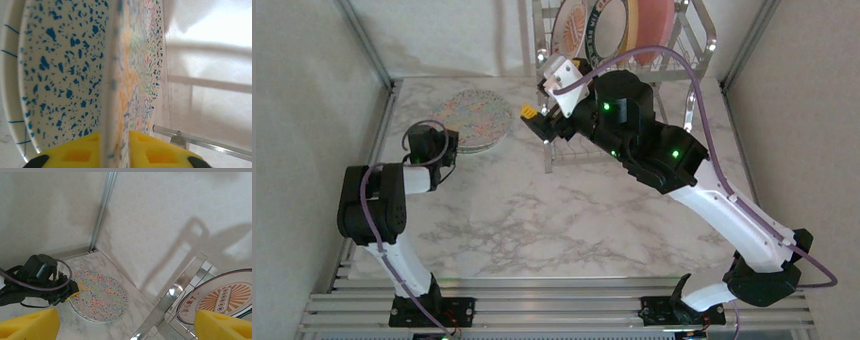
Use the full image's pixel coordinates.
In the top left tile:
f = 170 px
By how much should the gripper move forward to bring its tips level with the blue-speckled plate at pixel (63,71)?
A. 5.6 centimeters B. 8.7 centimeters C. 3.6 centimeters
C
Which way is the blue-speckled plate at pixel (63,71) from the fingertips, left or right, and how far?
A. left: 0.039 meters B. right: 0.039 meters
A
